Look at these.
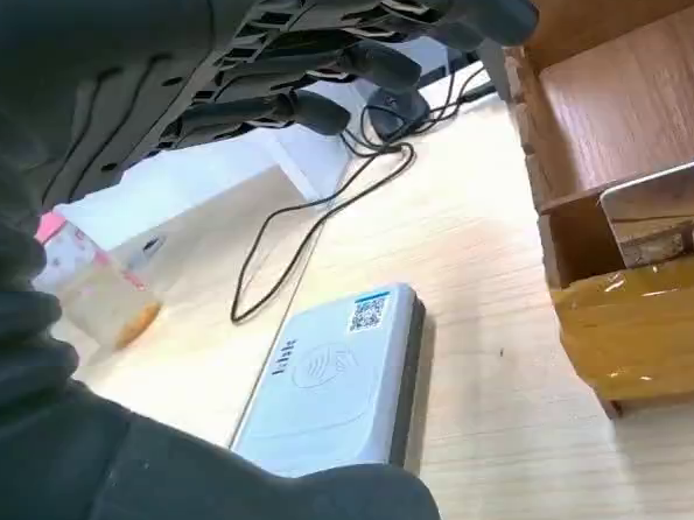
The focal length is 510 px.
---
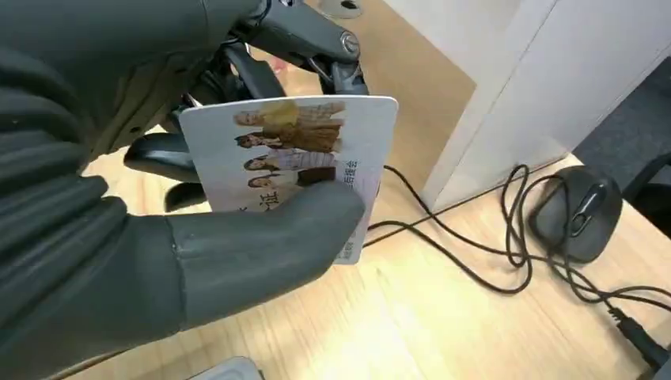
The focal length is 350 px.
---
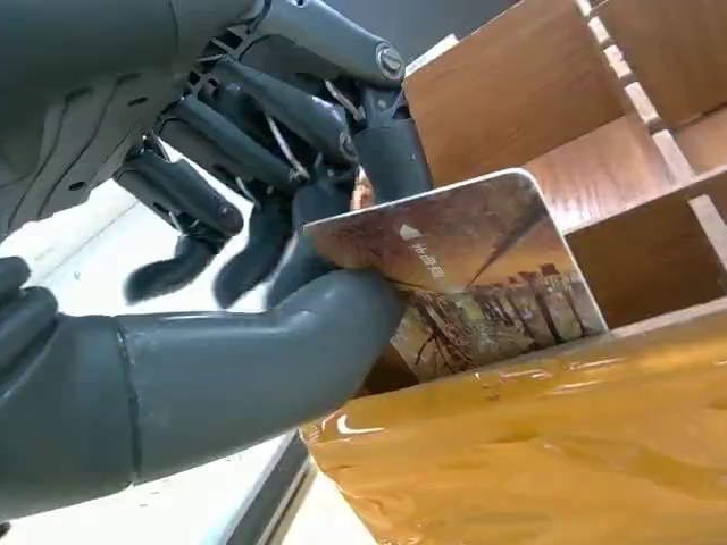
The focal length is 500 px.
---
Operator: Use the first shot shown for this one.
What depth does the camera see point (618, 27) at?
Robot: I'd estimate 20.8 cm.
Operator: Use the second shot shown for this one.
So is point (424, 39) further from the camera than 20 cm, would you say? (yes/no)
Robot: Yes.
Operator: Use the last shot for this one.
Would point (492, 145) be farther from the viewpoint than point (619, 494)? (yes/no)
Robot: Yes.
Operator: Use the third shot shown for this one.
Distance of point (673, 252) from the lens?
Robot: It's 9.1 cm away.
